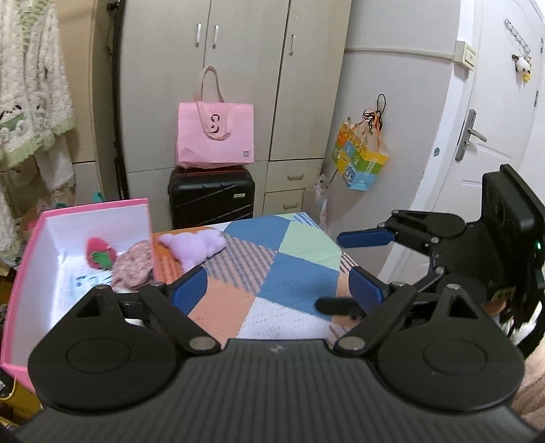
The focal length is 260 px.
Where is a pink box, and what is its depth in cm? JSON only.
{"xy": [89, 220], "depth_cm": 34.1}
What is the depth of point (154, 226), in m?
1.171
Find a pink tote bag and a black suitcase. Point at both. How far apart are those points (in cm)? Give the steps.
Pink tote bag: pixel (214, 133), depth ≈ 94.9 cm
Black suitcase: pixel (203, 196), depth ≈ 95.7 cm
Offset in the image plane ≈ 25.1 cm
Depth offset = 95.7 - 94.9 = 0.8 cm
Total distance = sqrt(offset in the image plane^2 + depth offset^2) = sqrt(25.1^2 + 0.8^2) = 25.1 cm
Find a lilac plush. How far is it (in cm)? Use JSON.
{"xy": [190, 248], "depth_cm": 40.5}
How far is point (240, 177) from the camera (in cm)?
102.4
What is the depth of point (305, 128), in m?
1.242
